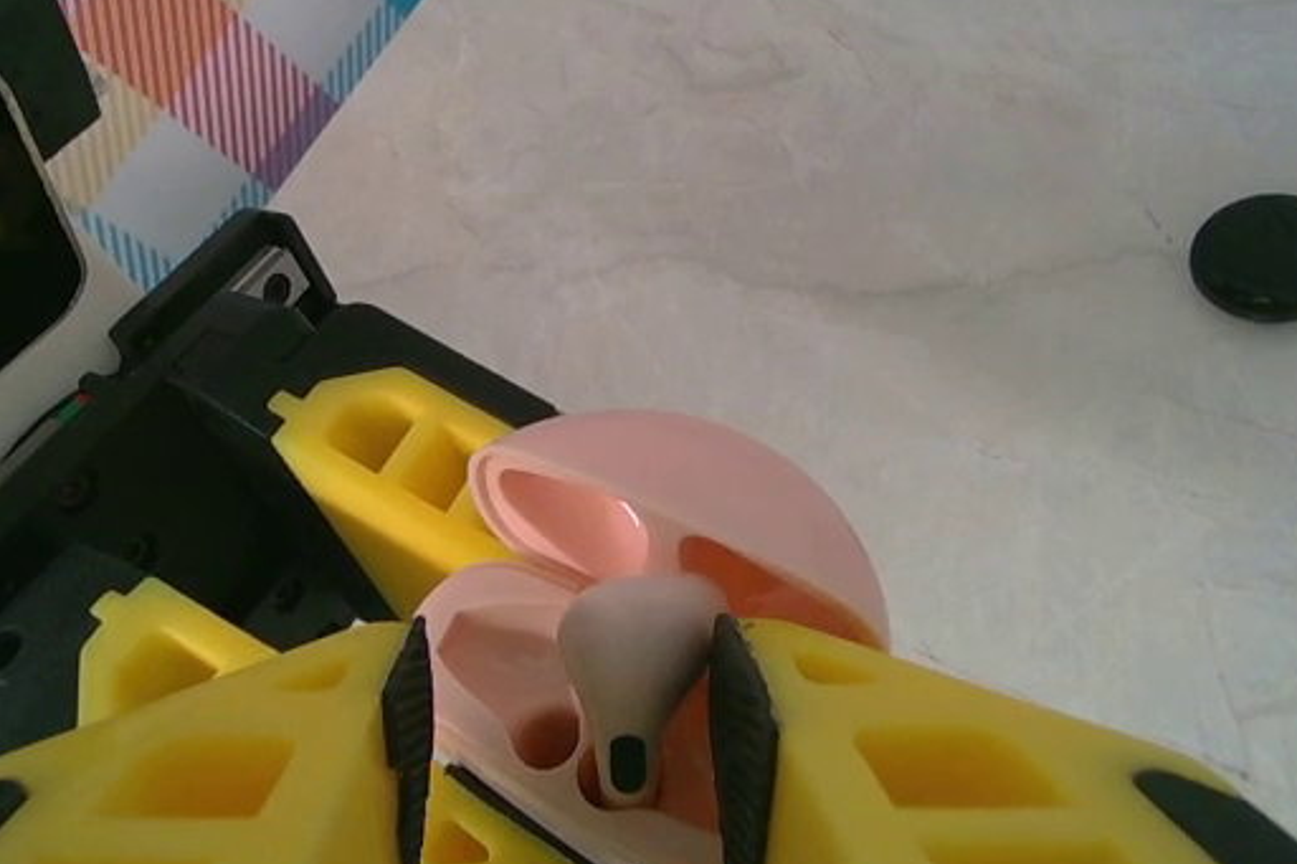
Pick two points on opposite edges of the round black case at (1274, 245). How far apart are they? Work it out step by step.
Real size ≈ 4.8 cm
Endpoints: (1274, 193), (1274, 323)
Size in the image = 323 - 193 = 130 px
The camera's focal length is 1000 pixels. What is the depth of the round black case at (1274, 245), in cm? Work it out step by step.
Depth = focal length · real size / size in the image = 1000 · 4.8 / 130 = 36.9 cm
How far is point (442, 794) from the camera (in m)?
0.106
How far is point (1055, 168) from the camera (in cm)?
42.5
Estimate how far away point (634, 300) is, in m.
0.508
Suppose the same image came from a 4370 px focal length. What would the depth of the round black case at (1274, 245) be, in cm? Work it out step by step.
Depth = focal length · real size / size in the image = 4370 · 4.8 / 130 = 161.4 cm
